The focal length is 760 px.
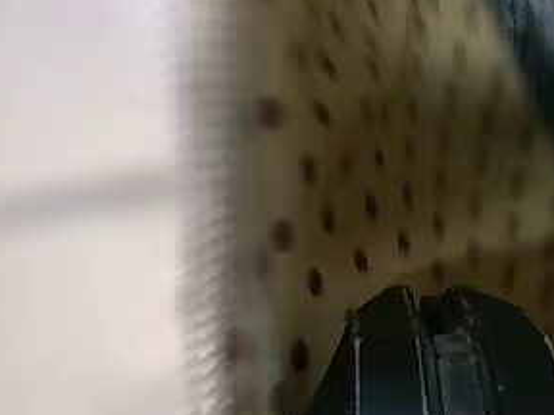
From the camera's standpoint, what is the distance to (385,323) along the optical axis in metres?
0.078

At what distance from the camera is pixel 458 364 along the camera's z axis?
0.232 ft

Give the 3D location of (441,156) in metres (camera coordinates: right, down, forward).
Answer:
(0.029, -0.009, 0.131)

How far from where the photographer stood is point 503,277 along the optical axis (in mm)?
129

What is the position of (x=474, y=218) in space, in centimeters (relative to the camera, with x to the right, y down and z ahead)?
(3.4, 0.2, 12.9)

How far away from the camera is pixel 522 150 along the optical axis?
0.131 metres

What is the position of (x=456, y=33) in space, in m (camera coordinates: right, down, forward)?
(0.033, -0.031, 0.136)

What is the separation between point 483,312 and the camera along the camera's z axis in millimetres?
77

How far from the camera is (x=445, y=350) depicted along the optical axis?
73 millimetres

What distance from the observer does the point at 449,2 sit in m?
0.138

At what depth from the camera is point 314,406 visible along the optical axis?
0.070 metres

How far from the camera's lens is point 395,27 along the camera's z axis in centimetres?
13.9
